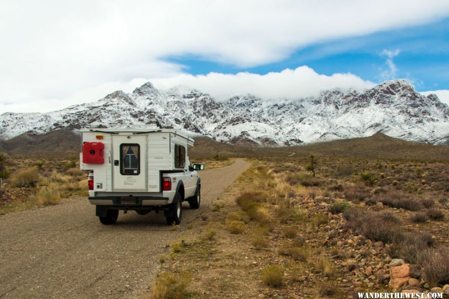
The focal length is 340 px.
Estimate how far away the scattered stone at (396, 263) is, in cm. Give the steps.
Edge pixels: (388, 265), (404, 261)
Real size ≈ 27.2 cm
Size in pixels = √((404 − 388)² + (265 − 261)²) = 16 px
Distance from the camera = focal length × real size ÷ size in pixels = 340 × 27.2 ÷ 16 = 578.0 cm
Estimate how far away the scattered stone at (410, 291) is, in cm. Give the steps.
Edge pixels: (401, 290), (419, 291)
Real size ≈ 23.9 cm
Size in pixels = √((419 − 401)² + (291 − 290)²) = 18 px
Distance from the camera = focal length × real size ÷ size in pixels = 340 × 23.9 ÷ 18 = 451.4 cm
